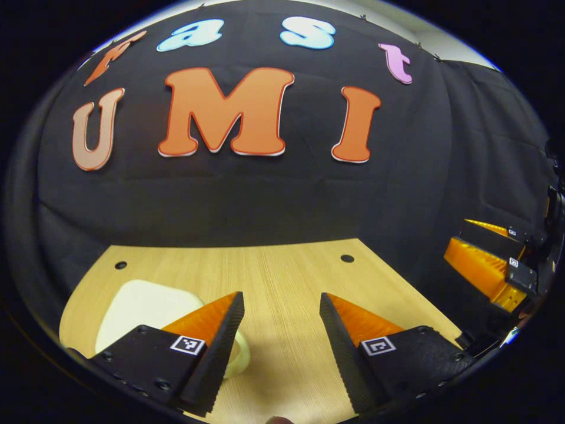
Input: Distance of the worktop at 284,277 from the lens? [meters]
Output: About 0.605 meters
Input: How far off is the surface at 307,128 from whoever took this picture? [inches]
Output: About 22.0 inches
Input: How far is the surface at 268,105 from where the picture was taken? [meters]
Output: About 0.487 meters
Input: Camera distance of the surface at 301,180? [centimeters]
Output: About 65.6 centimeters
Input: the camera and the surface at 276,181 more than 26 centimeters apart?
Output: Yes
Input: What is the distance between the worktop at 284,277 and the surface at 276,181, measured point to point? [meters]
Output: About 0.372 meters
